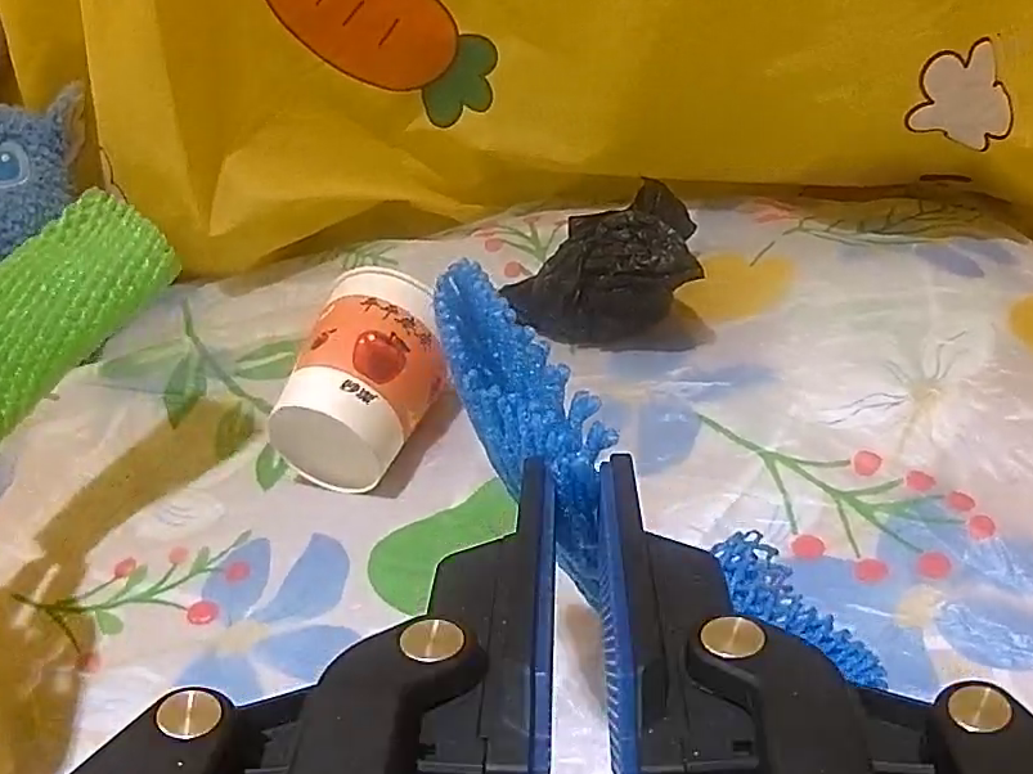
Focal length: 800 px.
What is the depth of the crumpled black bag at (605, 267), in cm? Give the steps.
True size: about 6.9 cm
Edges: (567, 229), (662, 322)
Apparent size = sqrt((662 - 567)^2 + (322 - 229)^2) = 133 px
Depth = focal length * true size / apparent size = 800 * 6.9 / 133 = 41.5 cm
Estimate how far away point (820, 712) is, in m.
0.06
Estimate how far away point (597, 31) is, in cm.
42.1
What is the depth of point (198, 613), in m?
0.27
